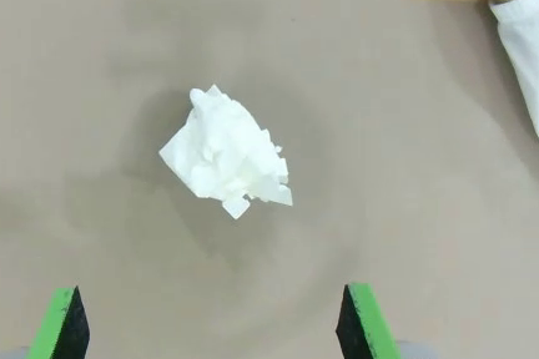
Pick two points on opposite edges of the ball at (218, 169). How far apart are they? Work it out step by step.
Physical size: about 4.6 cm
Edges: (194, 194), (259, 129)
Apparent size = sqrt((259 - 194)^2 + (194 - 129)^2) = 92 px
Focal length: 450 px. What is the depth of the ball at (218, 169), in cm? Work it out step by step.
Depth = focal length * physical size / apparent size = 450 * 4.6 / 92 = 22.5 cm
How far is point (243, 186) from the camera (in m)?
0.226
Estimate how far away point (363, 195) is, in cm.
27.7
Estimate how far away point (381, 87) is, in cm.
26.7
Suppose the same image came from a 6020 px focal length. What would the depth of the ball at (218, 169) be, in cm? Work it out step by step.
Depth = focal length * physical size / apparent size = 6020 * 4.6 / 92 = 301.0 cm
